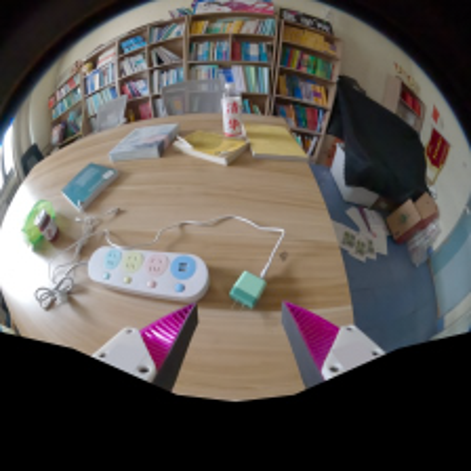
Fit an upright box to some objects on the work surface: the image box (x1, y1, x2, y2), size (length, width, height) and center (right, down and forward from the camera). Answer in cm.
- green charger: [229, 271, 267, 309]; [4.5, 4.1, 3.1]; [1.9, 8.3, 26.7] cm

